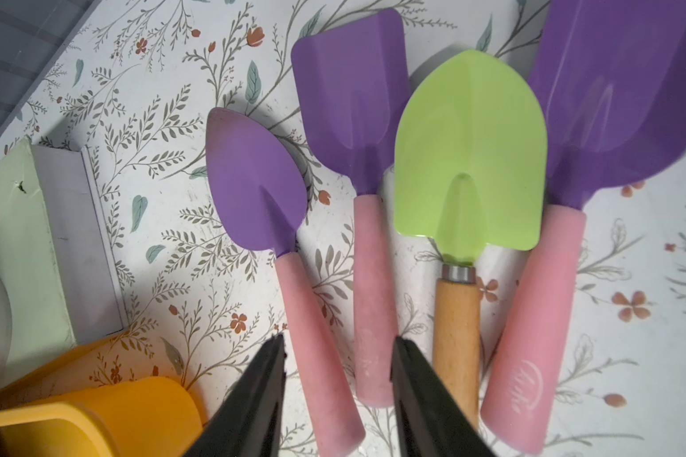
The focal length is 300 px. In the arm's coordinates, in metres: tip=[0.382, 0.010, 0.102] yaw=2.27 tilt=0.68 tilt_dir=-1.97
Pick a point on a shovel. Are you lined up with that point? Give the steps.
Shovel: pixel (636, 42)
Spot straight below the gripper: (388, 306)
Offset right in the picture: about 0.118 m
Offset up in the picture: about 0.118 m
Picture right, in the arm's axes = (cos(yaw), sin(yaw)) = (cos(2.27), sin(2.27)) = (-0.644, 0.765)
Picture up, in the arm's axes = (-sin(yaw), cos(yaw)) = (-0.765, -0.644)
Move = offset right * picture right + offset up * picture up = 0.118 * (-0.644, 0.765) + 0.118 * (-0.765, -0.644) = (-0.166, 0.014) m
Target = tip + move = (0.382, 0.010) + (-0.166, 0.014) = (0.216, 0.024) m
Length of the move = sqrt((-0.166)^2 + 0.014^2) = 0.167 m
Lined up (within 0.02 m)? 0.167 >= 0.02, so no
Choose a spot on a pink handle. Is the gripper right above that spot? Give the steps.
Pink handle: pixel (527, 363)
Spot straight below the gripper: (388, 306)
Offset right in the picture: about 0.063 m
Offset up in the picture: about -0.017 m
Picture right, in the arm's axes = (cos(yaw), sin(yaw)) = (cos(2.27), sin(2.27)) = (-0.644, 0.765)
Picture up, in the arm's axes = (-sin(yaw), cos(yaw)) = (-0.765, -0.644)
Move = offset right * picture right + offset up * picture up = 0.063 * (-0.644, 0.765) + (-0.017) * (-0.765, -0.644) = (-0.028, 0.059) m
Target = tip + move = (0.382, 0.010) + (-0.028, 0.059) = (0.354, 0.069) m
Length of the move = sqrt((-0.028)^2 + 0.059^2) = 0.065 m
Lined up (within 0.02 m)? 0.065 >= 0.02, so no
